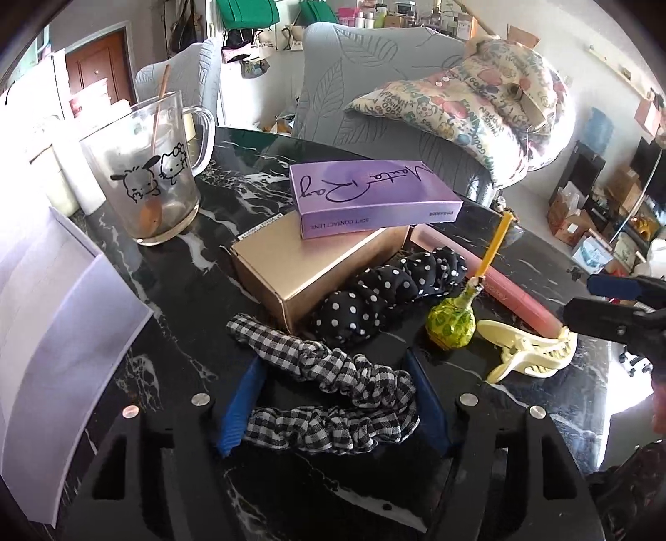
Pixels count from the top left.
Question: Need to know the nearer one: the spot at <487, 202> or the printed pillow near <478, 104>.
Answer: Looks like the printed pillow near <478, 104>.

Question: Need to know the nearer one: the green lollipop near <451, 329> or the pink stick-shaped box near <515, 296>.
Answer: Looks like the green lollipop.

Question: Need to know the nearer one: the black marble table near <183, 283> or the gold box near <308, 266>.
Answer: Looks like the gold box.

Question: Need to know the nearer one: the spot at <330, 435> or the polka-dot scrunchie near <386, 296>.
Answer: Looks like the spot at <330, 435>.

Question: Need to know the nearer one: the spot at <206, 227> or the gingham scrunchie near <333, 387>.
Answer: Looks like the gingham scrunchie near <333, 387>.

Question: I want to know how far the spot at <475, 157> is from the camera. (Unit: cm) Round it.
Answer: 28 centimetres or so.

